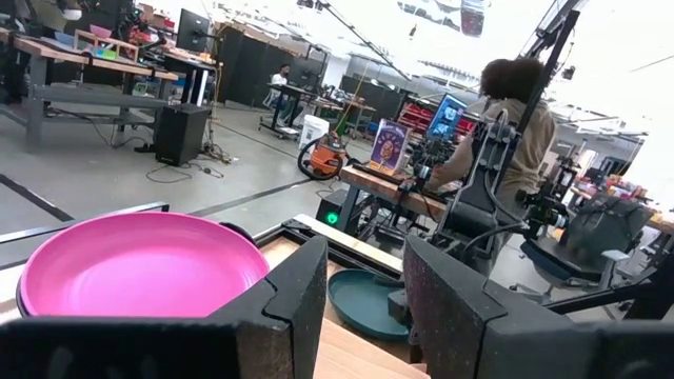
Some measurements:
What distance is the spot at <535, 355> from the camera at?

Approximately 0.047 m.

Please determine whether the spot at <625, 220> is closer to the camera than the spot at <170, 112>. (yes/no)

Yes.

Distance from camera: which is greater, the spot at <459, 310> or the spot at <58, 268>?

The spot at <58, 268>.

